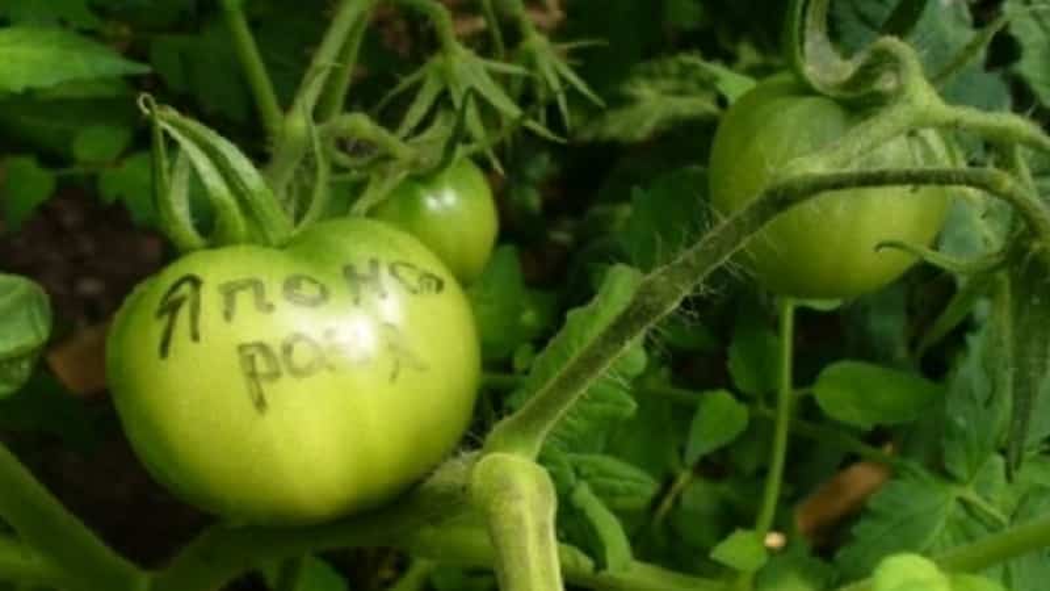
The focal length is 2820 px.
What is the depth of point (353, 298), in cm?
56.9
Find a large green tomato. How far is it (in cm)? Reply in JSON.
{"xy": [295, 373], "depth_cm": 56.0}
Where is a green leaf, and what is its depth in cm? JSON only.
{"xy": [607, 386], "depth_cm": 63.5}
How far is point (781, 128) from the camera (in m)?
0.612
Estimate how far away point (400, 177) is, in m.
0.689
